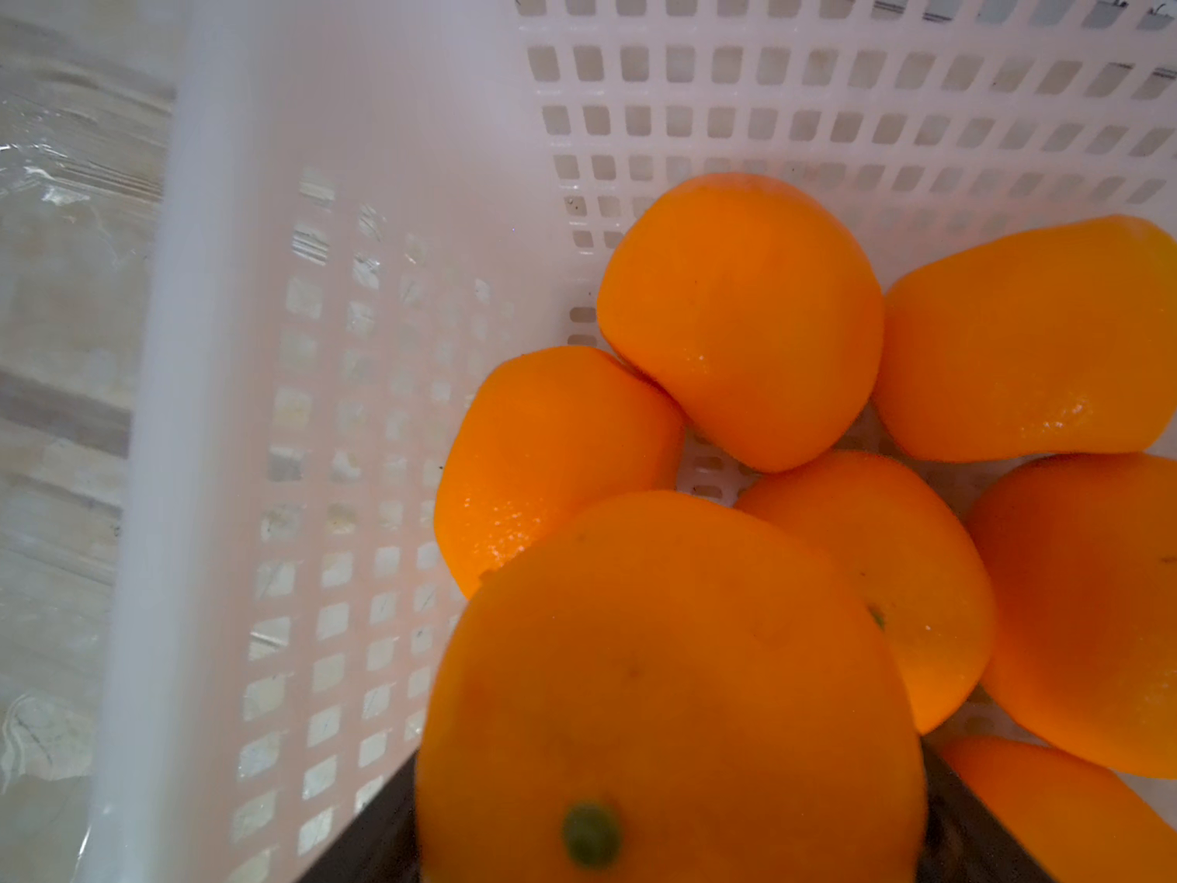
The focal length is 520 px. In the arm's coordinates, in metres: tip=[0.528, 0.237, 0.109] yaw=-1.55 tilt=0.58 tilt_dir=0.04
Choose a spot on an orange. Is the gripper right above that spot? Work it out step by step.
Orange: at (673, 771)
Where the gripper would land: (652, 756)
Offset right in the picture ≈ 0.003 m
Offset up in the picture ≈ 0.013 m (as if seen from straight overhead; perspective puts the point's pixel below the landing spot)
Picture right, in the arm's axes = (cos(yaw), sin(yaw)) = (cos(-1.55), sin(-1.55)) = (0.021, -1.000)
Picture up, in the arm's axes = (-sin(yaw), cos(yaw)) = (1.000, 0.021)
Move = offset right · picture right + offset up · picture up = 0.003 · (0.021, -1.000) + 0.013 · (1.000, 0.021) = (0.013, -0.003) m
Goal = tip + move = (0.528, 0.237) + (0.013, -0.003) = (0.541, 0.234) m
Length of the move = √(0.013² + (-0.003)²) = 0.013 m
Lined up (within 0.02 m)? 0.013 < 0.02, so yes
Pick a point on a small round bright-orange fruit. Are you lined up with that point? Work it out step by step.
Small round bright-orange fruit: at (855, 502)
Where the gripper would land: (652, 756)
Offset right in the picture ≈ 0.049 m
Offset up in the picture ≈ 0.045 m
Picture right, in the arm's axes = (cos(yaw), sin(yaw)) = (cos(-1.55), sin(-1.55)) = (0.021, -1.000)
Picture up, in the arm's axes = (-sin(yaw), cos(yaw)) = (1.000, 0.021)
Move = offset right · picture right + offset up · picture up = 0.049 · (0.021, -1.000) + 0.045 · (1.000, 0.021) = (0.046, -0.048) m
Goal = tip + move = (0.528, 0.237) + (0.046, -0.048) = (0.574, 0.189) m
Length of the move = √(0.046² + (-0.048)²) = 0.066 m
Lined up (within 0.02 m)? 0.066 ≥ 0.02, so no
